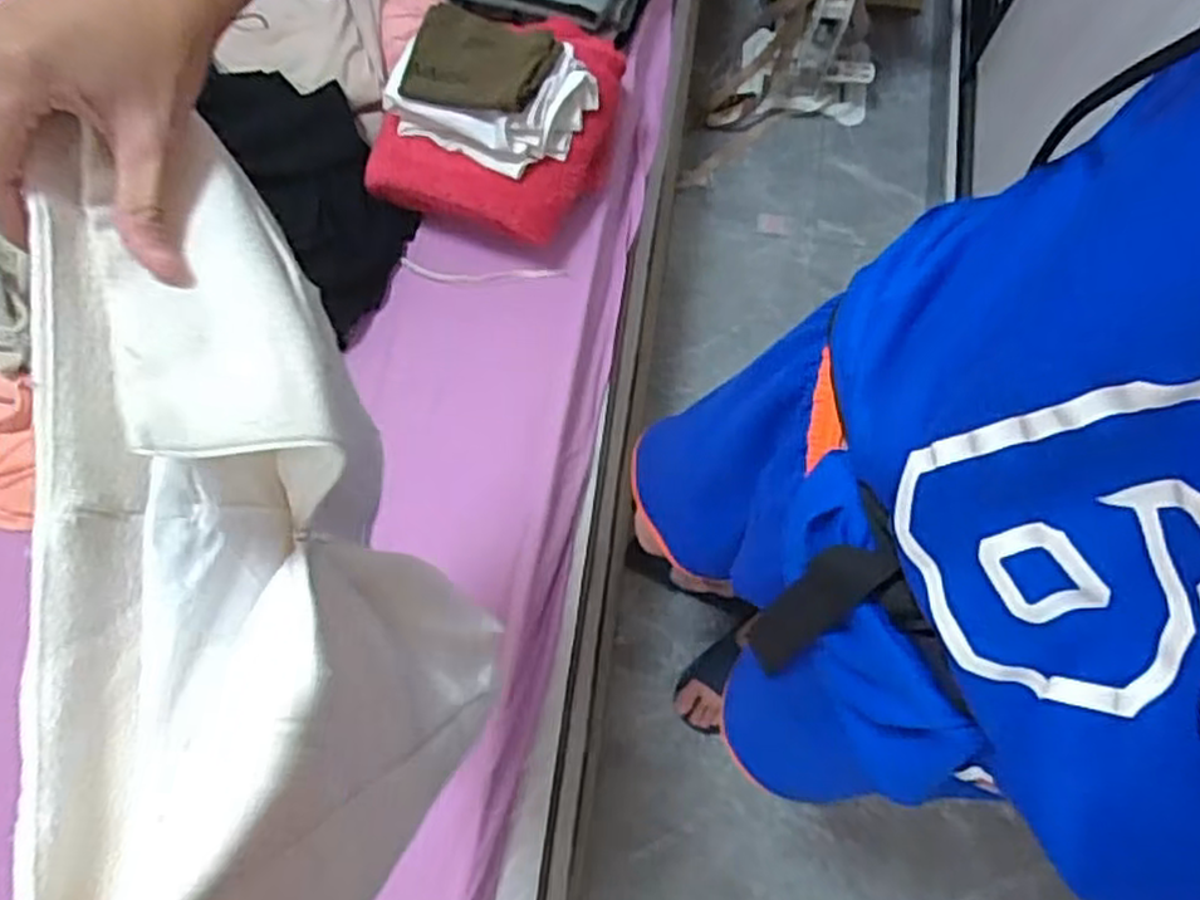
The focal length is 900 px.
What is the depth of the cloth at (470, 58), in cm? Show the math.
Edges: (411, 44), (545, 80)
Physical span ≈ 14.2 cm
Span in pixels = √((545 − 411)² + (80 − 44)²) = 139 px
Distance from the camera = focal length × physical span / span in pixels = 900 × 14.2 / 139 = 91.9 cm
